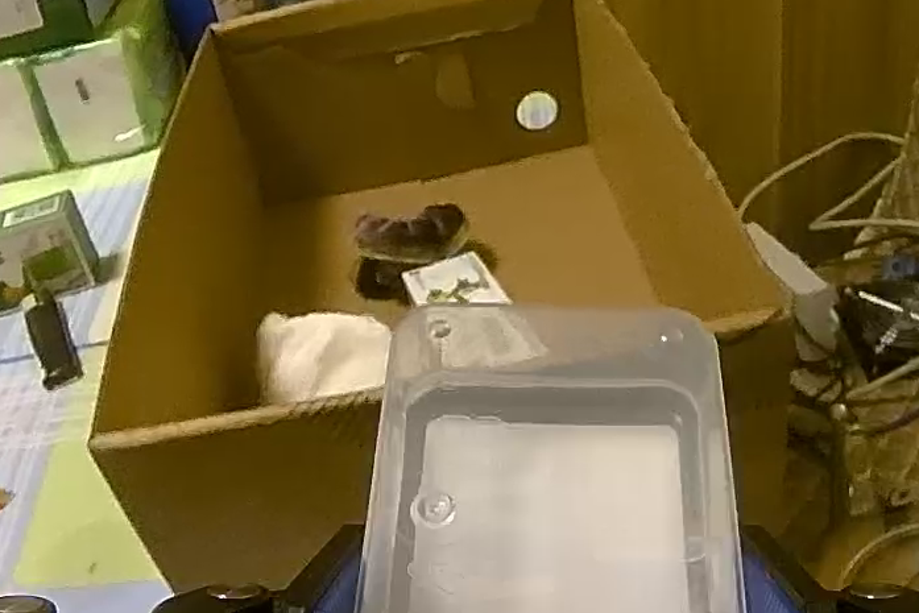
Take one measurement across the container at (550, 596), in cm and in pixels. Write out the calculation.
True size ≈ 4.9 cm
Edge pixels: (362, 560), (738, 565)
Size in the image = √((738 − 362)² + (565 − 560)²) = 376 px
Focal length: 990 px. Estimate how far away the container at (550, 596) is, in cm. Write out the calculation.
Distance from the camera = focal length × true size ÷ size in the image = 990 × 4.9 ÷ 376 = 12.9 cm
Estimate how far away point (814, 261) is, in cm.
109.2
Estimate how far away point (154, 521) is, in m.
0.294
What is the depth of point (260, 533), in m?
0.304
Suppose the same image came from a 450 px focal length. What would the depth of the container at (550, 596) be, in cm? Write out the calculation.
Distance from the camera = focal length × true size ÷ size in the image = 450 × 4.9 ÷ 376 = 5.9 cm
